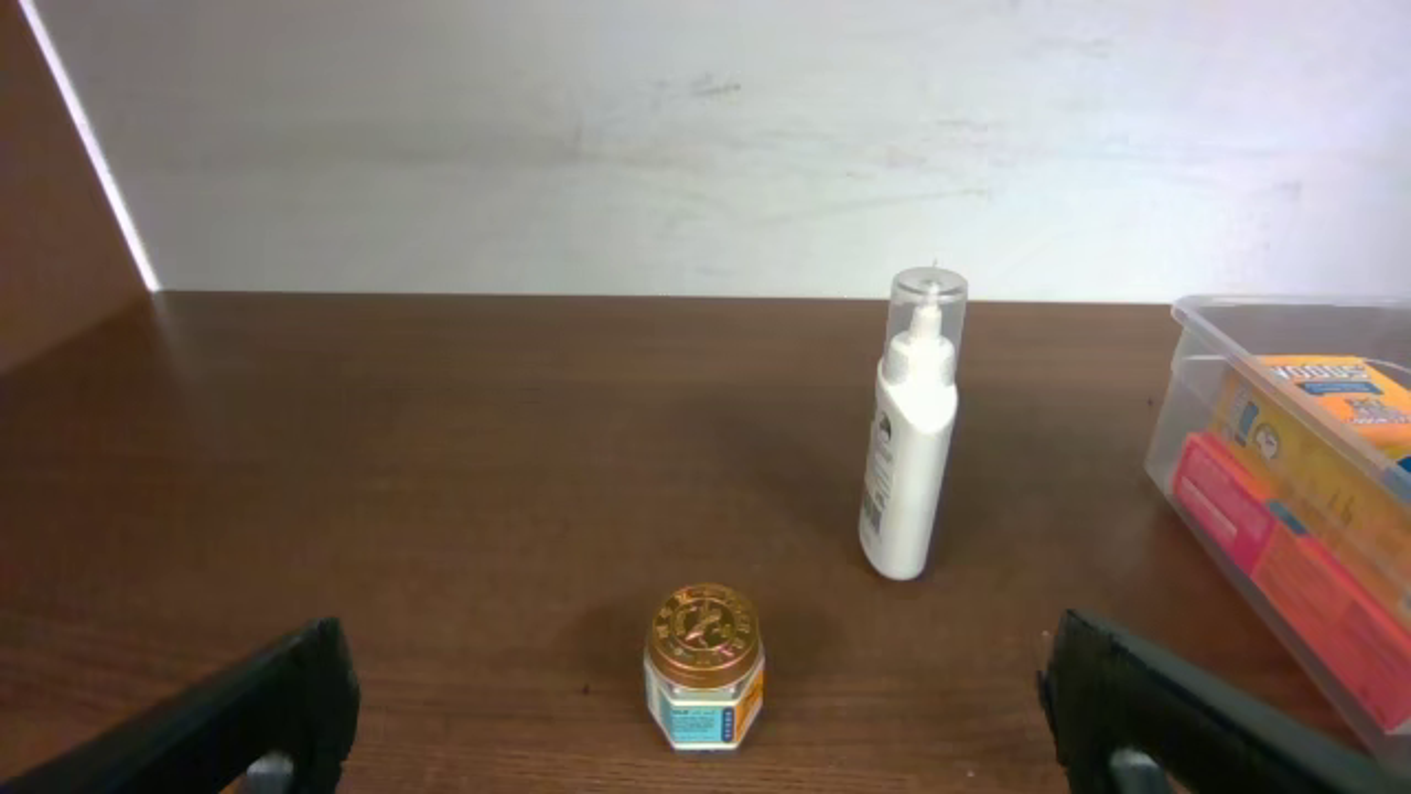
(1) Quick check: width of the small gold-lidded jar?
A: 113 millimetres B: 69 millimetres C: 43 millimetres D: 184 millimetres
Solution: C
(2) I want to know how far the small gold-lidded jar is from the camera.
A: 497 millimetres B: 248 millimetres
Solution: B
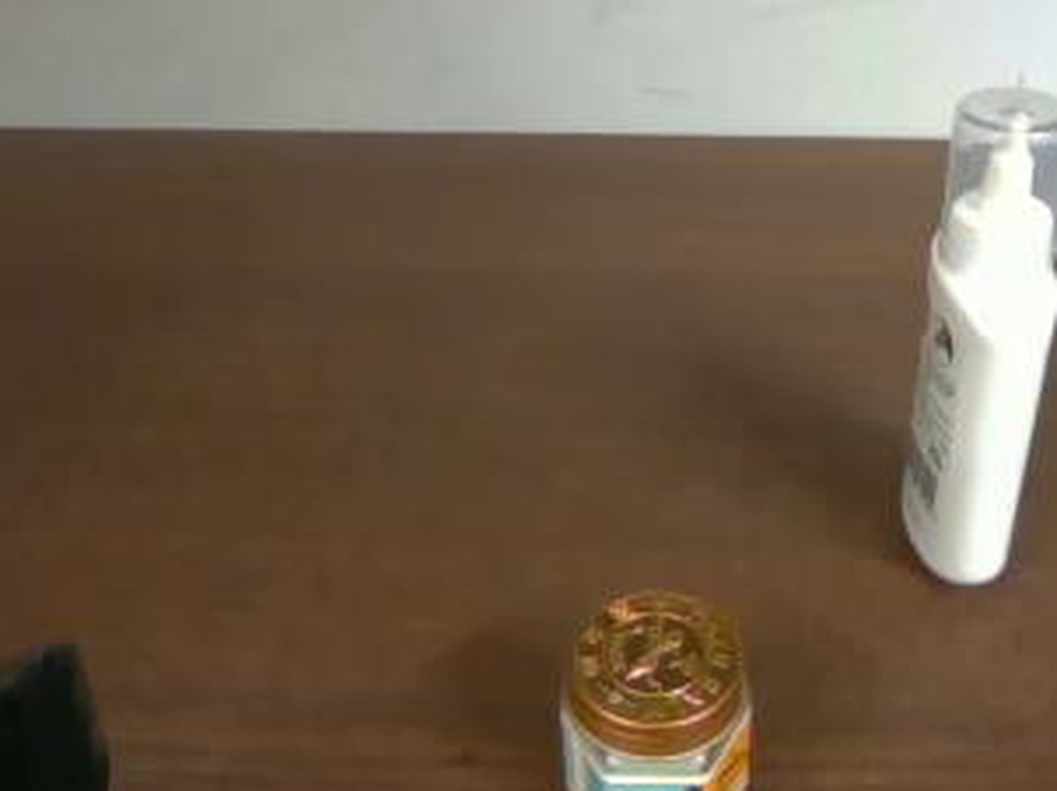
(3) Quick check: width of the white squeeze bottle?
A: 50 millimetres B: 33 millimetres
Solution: B
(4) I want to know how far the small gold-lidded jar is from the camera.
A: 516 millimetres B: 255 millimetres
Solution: B
